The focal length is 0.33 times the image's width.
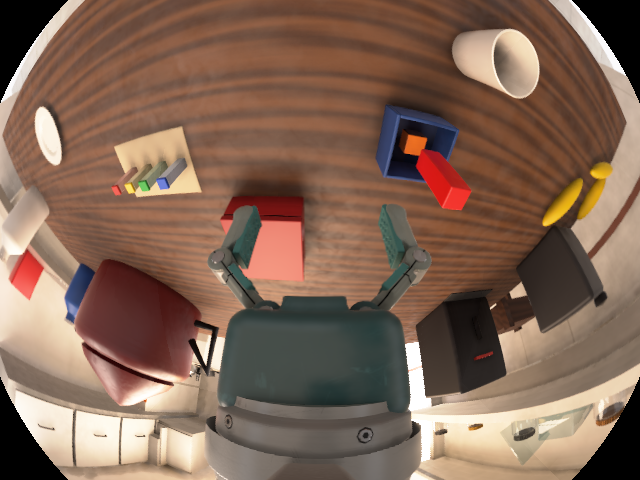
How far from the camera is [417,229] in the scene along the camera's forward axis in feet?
1.459

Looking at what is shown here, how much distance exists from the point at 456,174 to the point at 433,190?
33mm

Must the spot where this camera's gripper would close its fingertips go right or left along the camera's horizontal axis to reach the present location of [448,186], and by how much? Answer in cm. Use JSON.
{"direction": "right", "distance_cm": 12.5}

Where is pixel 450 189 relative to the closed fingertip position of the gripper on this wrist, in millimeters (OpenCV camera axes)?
(126, -33, 51)

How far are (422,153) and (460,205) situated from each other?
0.083 metres

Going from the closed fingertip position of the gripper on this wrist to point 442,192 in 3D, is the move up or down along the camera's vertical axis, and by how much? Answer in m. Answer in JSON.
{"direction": "up", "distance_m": 0.033}

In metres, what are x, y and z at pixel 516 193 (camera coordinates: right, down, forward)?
(0.474, -0.112, 0.339)

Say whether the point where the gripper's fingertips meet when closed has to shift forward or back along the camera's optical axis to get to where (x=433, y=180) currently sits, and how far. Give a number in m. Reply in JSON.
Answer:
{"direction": "forward", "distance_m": 0.082}

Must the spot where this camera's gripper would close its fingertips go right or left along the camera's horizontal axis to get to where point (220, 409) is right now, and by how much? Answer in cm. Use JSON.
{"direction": "left", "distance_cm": 2.7}

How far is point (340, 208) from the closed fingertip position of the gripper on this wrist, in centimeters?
29.5

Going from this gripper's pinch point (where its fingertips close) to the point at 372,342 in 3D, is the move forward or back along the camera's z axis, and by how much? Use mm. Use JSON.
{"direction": "back", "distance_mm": 67}

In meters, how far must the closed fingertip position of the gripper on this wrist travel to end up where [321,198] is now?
0.278

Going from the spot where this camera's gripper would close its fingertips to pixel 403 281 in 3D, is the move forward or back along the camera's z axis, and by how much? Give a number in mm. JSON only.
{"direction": "back", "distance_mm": 40}

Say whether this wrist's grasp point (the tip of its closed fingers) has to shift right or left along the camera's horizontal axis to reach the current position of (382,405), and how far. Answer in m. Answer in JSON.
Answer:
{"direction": "right", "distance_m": 0.016}

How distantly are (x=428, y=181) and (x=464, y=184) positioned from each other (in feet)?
0.153

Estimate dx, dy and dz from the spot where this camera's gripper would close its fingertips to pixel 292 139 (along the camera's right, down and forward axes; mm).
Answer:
(-43, -142, 183)

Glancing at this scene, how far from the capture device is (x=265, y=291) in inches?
26.67

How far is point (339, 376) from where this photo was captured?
0.152 feet

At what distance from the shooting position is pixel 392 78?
22.1 cm

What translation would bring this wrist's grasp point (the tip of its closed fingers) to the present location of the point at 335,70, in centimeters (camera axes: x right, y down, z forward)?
(2.1, -21.5, 10.0)
